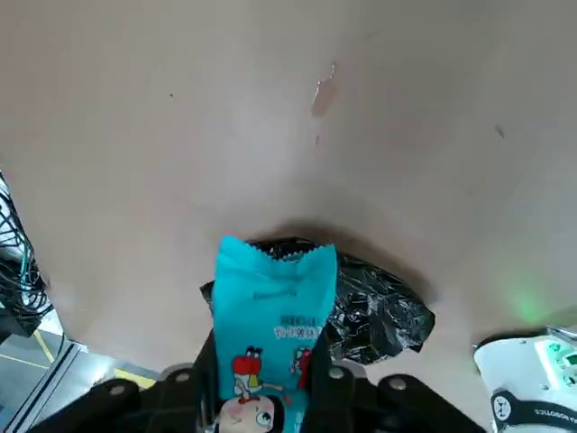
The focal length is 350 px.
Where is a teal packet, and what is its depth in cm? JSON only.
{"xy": [271, 304], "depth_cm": 13.6}
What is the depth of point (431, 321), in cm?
59.0
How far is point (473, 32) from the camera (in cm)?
33.9
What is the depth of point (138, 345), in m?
0.984
